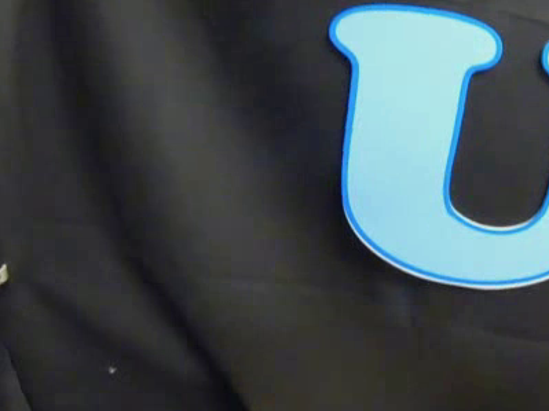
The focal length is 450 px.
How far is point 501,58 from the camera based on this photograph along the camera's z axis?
1.197 feet

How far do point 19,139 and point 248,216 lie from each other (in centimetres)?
34.0

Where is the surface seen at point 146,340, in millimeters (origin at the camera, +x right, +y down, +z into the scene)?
(-187, 220, 592)

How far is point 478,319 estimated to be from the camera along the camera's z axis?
434mm

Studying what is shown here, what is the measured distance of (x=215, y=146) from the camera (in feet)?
1.570

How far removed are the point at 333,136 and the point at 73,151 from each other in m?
0.332

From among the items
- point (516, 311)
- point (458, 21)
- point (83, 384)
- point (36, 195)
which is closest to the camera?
point (458, 21)

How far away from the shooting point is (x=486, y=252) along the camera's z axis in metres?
0.414

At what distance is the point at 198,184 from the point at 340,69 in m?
0.210

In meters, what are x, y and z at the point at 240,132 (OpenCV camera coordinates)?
(-0.038, -0.091, 0.475)

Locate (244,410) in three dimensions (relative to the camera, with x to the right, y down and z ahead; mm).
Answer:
(-45, 338, 576)

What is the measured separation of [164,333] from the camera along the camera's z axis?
22.93 inches

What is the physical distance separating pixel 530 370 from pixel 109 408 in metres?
0.669

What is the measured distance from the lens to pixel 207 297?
20.74 inches

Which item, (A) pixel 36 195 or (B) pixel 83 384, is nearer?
(A) pixel 36 195

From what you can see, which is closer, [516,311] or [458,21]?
[458,21]

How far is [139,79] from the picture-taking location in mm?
467

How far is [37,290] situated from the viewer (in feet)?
1.938

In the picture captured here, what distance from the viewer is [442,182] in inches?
16.40

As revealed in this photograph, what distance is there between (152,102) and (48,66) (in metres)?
0.174

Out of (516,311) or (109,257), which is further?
(109,257)

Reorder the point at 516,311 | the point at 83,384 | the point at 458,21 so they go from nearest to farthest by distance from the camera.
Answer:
the point at 458,21 → the point at 516,311 → the point at 83,384

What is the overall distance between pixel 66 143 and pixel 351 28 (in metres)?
0.383
